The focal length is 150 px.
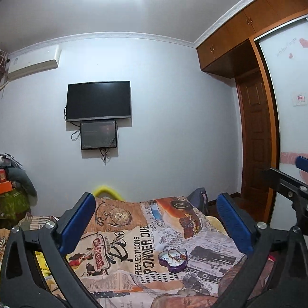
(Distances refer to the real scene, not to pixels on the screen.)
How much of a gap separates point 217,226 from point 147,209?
0.48 meters

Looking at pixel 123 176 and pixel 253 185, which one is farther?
pixel 253 185

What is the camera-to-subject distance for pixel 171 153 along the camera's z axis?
1.74 m

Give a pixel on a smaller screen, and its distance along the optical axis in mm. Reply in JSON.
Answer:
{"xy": [98, 135], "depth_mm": 1422}

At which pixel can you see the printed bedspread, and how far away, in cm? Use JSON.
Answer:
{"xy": [131, 237], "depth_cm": 52.9}

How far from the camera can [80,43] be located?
1316mm

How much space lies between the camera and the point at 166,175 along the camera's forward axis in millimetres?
1732

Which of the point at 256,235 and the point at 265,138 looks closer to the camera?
the point at 256,235

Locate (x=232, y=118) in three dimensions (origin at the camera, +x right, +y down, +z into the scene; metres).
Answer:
(1.239, -0.553, 2.026)

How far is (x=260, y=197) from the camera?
5.336 ft

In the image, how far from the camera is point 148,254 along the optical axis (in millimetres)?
427

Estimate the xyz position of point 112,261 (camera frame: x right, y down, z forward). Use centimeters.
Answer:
(-14.0, 35.9, 37.4)

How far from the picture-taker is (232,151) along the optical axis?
6.724ft

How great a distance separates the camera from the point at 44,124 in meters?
1.29

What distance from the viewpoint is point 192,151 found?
71.77 inches

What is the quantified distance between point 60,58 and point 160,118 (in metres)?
1.55

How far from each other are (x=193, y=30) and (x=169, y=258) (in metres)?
2.34

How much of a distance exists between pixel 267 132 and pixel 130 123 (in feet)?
5.85

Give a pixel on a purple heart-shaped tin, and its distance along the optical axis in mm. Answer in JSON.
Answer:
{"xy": [173, 259], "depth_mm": 388}

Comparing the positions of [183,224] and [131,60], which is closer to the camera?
[183,224]

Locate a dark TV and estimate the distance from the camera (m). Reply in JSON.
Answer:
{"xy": [98, 101], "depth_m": 1.398}

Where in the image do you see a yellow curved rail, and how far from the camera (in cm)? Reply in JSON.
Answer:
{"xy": [106, 190], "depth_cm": 150.4}
